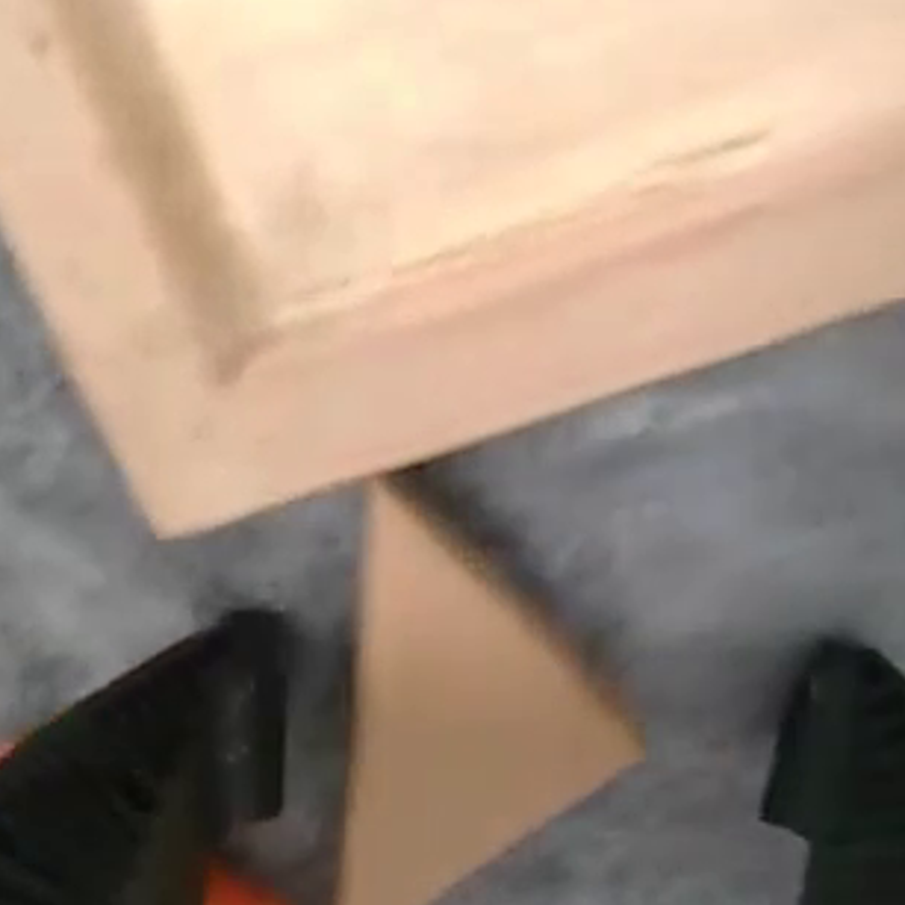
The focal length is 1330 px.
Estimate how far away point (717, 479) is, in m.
0.109
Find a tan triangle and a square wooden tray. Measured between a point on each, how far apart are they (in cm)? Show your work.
Tan triangle: pixel (484, 732), depth ≈ 11.2 cm
Square wooden tray: pixel (414, 92), depth ≈ 9.5 cm
Difference across the image ≈ 5.0 cm
Depth difference = 11.2 − 9.5 = 1.7 cm
Distance = √(difference across the image² + depth difference²) = √(5.0² + 1.7²) = 5.3 cm
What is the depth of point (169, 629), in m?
0.116
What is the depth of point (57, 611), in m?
0.115
